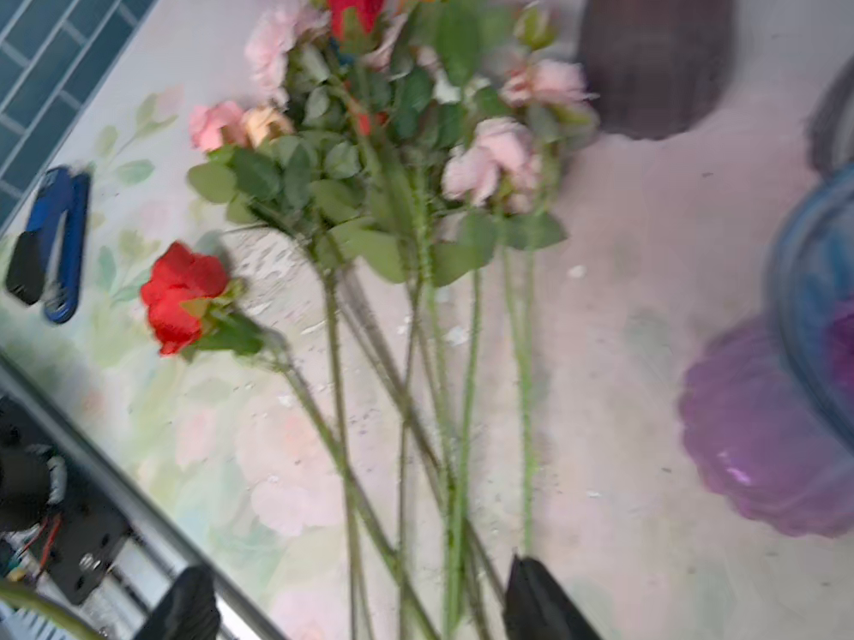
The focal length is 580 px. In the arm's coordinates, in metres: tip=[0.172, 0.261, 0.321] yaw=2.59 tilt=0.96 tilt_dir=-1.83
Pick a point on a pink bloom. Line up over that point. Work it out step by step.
Pink bloom: at (548, 82)
Going straight down, the gripper lands at: (538, 560)
Offset right in the image ≈ 0.051 m
Offset up in the image ≈ 0.280 m
Image right, in the arm's axes = (cos(yaw), sin(yaw)) = (cos(2.59), sin(2.59)) = (-0.852, 0.524)
Image up, in the arm's axes = (-sin(yaw), cos(yaw)) = (-0.524, -0.852)
Move = offset right · image right + offset up · image up = 0.051 · (-0.852, 0.524) + 0.280 · (-0.524, -0.852) = (-0.190, -0.212) m
Goal = tip + move = (0.172, 0.261) + (-0.190, -0.212) = (-0.018, 0.049) m
Distance to move = √((-0.190)² + (-0.212)²) = 0.285 m
Lined up before the move (within 0.02 m)? 0.285 ≥ 0.02, so no
